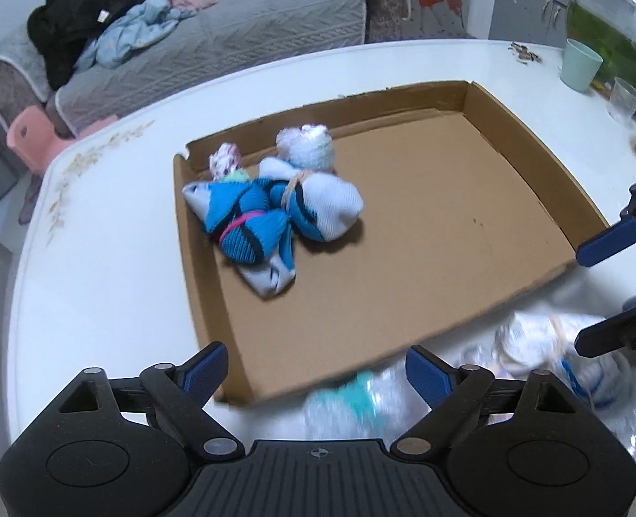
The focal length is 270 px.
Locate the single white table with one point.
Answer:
(100, 293)

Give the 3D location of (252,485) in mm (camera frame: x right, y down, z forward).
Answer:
(-13, 46, 40)

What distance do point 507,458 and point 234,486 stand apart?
62mm

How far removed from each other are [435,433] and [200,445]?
59 millimetres

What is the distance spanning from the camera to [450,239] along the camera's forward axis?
0.672 feet

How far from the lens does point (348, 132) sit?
26.4 cm

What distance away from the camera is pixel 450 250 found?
0.660 feet

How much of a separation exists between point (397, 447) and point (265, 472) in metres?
0.03

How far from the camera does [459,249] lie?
0.20 m

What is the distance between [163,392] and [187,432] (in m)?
0.02

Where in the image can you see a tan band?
(289, 190)

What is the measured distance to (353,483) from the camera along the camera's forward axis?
0.04m

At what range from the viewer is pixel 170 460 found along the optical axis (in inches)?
1.64

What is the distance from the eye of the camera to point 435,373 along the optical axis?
0.305 feet

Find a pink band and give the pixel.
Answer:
(239, 220)

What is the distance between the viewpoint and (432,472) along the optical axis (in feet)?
0.14

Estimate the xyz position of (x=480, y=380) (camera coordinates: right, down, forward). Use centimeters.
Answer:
(5.8, 4.3, 7.7)
